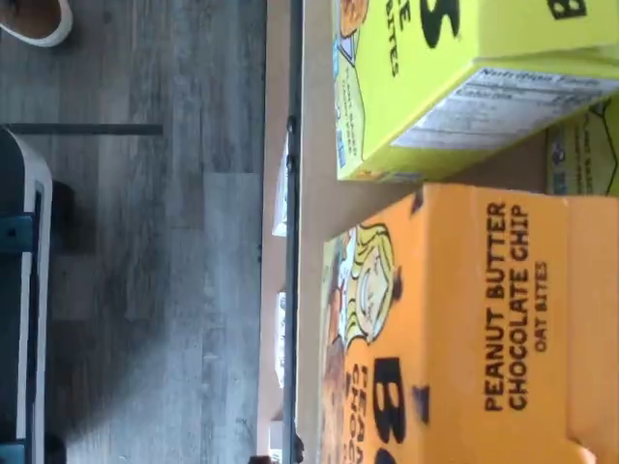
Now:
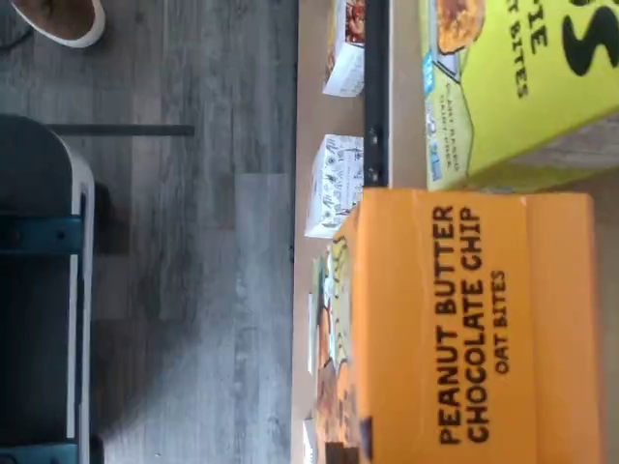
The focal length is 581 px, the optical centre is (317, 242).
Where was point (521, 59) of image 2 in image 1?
[394, 37]
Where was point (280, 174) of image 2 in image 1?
[249, 173]
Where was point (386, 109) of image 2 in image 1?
[300, 97]
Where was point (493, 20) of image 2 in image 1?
[375, 0]
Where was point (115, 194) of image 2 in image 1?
[81, 193]
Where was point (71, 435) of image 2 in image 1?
[21, 435]
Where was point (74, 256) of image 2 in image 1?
[27, 254]
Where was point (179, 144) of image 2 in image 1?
[147, 143]
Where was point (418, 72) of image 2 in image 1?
[330, 59]
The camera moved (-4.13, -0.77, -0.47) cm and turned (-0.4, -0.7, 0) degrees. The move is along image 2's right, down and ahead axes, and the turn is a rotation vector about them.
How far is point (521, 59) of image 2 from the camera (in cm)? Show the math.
Same point in image 1: (394, 37)
Lens distortion: small
With the camera's turn undone = (394, 37) rotated by (0.4, 0.7, 0) degrees = (401, 32)
Parallax in x = 401 − 521 = -120 px
Pixels from centre = 401 − 317 = 84 px
Depth = (focal length × move right − pixels from centre × move ahead) / parallax = (581 × (-4.13) − 84 × (-0.47)) / (-120) = (-2399.53 − (-39.48)) / (-120) = -2360.05 / (-120) = 19.7 cm
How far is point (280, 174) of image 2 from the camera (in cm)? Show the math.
Same point in image 1: (249, 173)
Lens distortion: small
With the camera's turn undone = (249, 173) rotated by (0.4, 0.7, 0) degrees = (256, 169)
Parallax in x = 256 − 280 = -24 px
Pixels from centre = 256 − 317 = -61 px
Depth = (focal length × move right − pixels from centre × move ahead) / parallax = (581 × (-4.13) − (-61) × (-0.47)) / (-24) = (-2399.53 − 28.67) / (-24) = -2428.2 / (-24) = 101.2 cm
